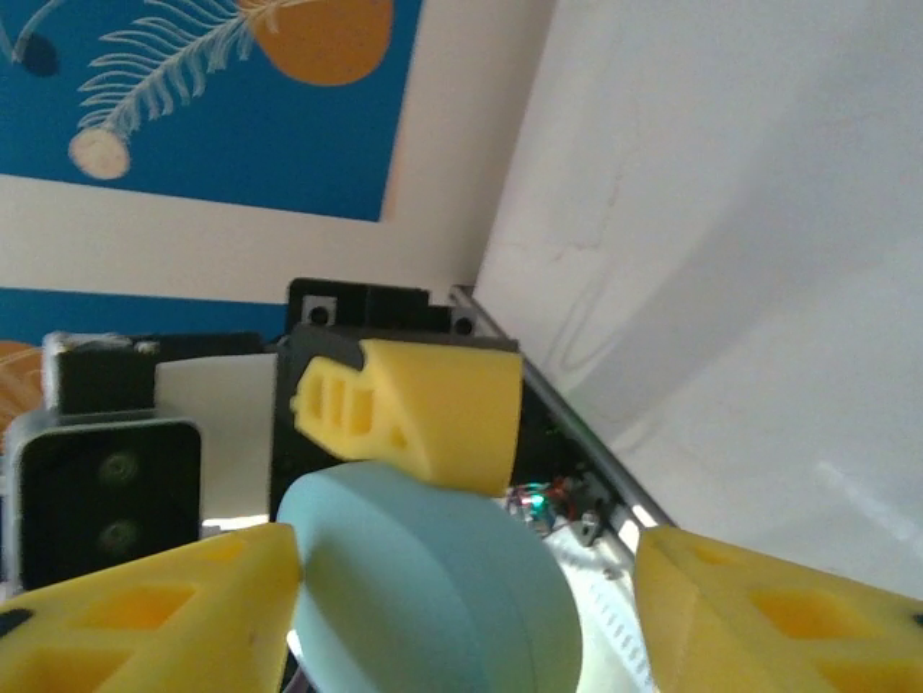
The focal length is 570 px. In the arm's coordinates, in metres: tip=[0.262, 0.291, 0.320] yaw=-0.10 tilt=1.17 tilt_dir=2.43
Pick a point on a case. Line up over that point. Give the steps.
Case: pixel (433, 591)
Spot straight below the gripper: (466, 549)
Offset right in the picture ≈ 0.012 m (as if seen from straight overhead; perspective puts the point's pixel left of the landing spot)
Offset up in the picture ≈ -0.002 m
Picture right, in the arm's axes = (cos(yaw), sin(yaw)) = (cos(-0.10), sin(-0.10)) = (0.995, -0.100)
Picture up, in the arm's axes = (-sin(yaw), cos(yaw)) = (0.100, 0.995)
Move = offset right * picture right + offset up * picture up = 0.012 * (0.995, -0.100) + (-0.002) * (0.100, 0.995) = (0.012, -0.003) m
New position = tip + move = (0.262, 0.291) + (0.012, -0.003) = (0.274, 0.288) m
Distance to move = sqrt(0.012^2 + (-0.003)^2) = 0.012 m
Lined up before the move (within 0.02 m)? 0.012 < 0.02, so yes
